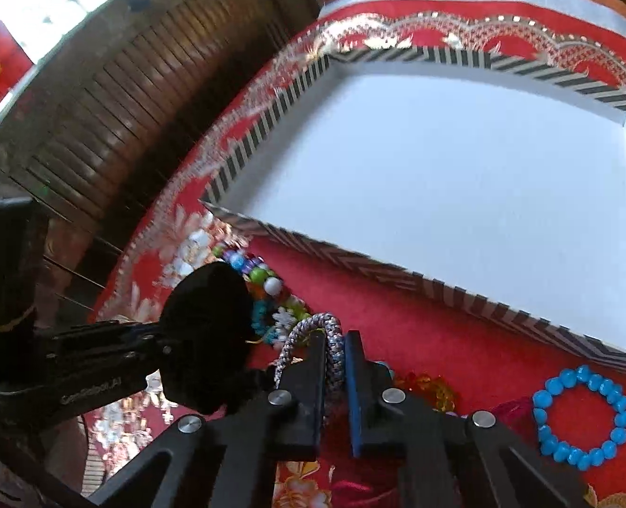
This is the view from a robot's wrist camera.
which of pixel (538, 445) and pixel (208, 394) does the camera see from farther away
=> Pixel (208, 394)
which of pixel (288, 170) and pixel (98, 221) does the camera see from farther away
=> Pixel (98, 221)
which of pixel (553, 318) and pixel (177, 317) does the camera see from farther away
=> Pixel (177, 317)
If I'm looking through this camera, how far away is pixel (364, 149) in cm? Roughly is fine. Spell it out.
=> Twenty-two centimetres
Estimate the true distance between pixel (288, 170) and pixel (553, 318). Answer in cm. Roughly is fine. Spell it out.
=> Twenty-three centimetres
